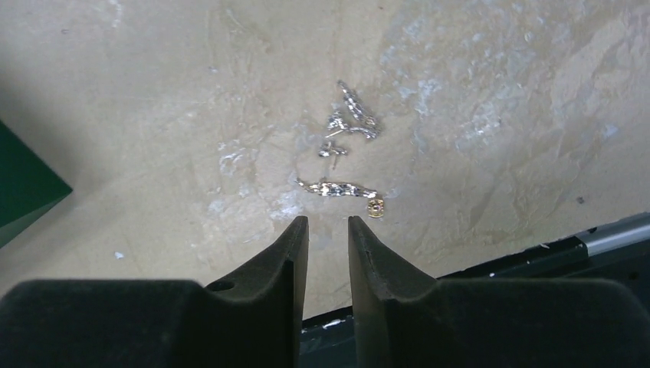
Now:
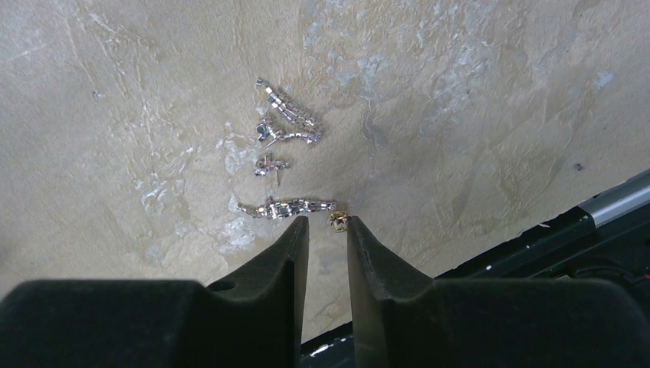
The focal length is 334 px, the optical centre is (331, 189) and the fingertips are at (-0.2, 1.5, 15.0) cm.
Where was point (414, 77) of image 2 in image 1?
[460, 102]
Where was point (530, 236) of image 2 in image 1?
[531, 253]
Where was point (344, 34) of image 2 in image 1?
[413, 58]
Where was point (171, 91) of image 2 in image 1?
[269, 77]
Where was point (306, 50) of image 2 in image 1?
[381, 65]
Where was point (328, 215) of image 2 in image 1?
[368, 202]
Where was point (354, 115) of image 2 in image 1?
[407, 123]
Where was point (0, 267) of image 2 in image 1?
[91, 194]
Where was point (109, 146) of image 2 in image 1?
[208, 111]
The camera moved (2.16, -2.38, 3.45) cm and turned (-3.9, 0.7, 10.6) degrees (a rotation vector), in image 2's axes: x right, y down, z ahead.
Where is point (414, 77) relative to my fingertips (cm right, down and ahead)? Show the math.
Match in image 1: (460, 102)
Lens distortion: small
Corrected for the turn = (460, 102) rotated by (3.9, -0.7, -10.6) degrees = (438, 55)
Disparity in x = 438 - 414 = 24 px
Pixels from centre = 438 - 331 = 107 px
Depth = (focal length * move right - pixels from centre * move ahead) / disparity = (334 * 2.16 - 107 * 3.45) / 24 = (721.44 - 369.15) / 24 = 352.29 / 24 = 14.7 cm
Right of the camera = (x - centre x) * depth / focal length = (414 - 331) * 14.7 / 334 = 3.7 cm
Down from the camera = (y - centre y) * depth / focal length = (77 - 189) * 14.7 / 334 = -4.9 cm
From the fingertips = (right, down, depth) - fingertips = (3.7, -4.9, 14.7) - (-0.2, 1.5, 15.0) = (3.9, -6.4, -0.3) cm
Would closing now pinch that exact spot? no
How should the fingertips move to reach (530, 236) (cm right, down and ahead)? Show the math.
Match in image 1: (531, 253)
Lens distortion: small
Corrected for the turn = (531, 253) rotated by (3.9, -0.7, -10.6) degrees = (530, 193)
Disparity in y = 193 - 236 = -43 px
Pixels from centre = 193 - 189 = 4 px
Depth = (focal length * move down - pixels from centre * move ahead) / disparity = (334 * (-2.38) - 4 * 3.45) / (-43) = (-794.92 - 13.8) / (-43) = -808.72 / (-43) = 18.8 cm
Right of the camera: about 11.4 cm
Down from the camera: about 2.7 cm
From the fingertips = (right, down, depth) - fingertips = (11.4, 2.7, 18.8) - (-0.2, 1.5, 15.0) = (11.6, 1.2, 3.8) cm
Would closing now pinch that exact spot? no
